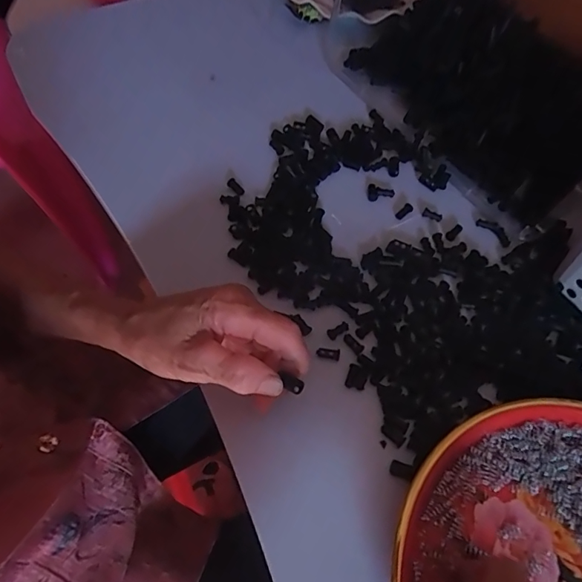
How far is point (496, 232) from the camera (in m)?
0.378
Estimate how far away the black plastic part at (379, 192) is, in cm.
39.4
